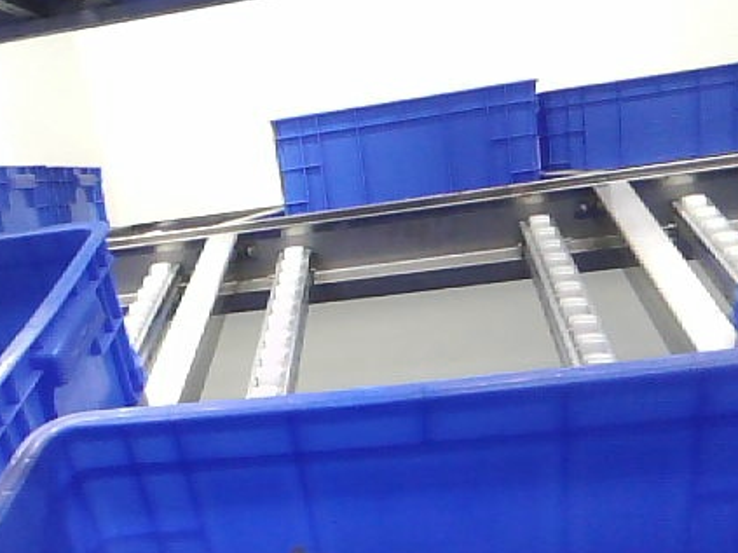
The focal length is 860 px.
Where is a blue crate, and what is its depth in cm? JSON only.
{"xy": [468, 138], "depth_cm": 141.6}
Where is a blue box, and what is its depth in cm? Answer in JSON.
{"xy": [693, 112], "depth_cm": 168.1}
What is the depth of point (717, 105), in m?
1.672
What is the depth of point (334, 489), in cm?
47.7
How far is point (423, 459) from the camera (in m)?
0.460
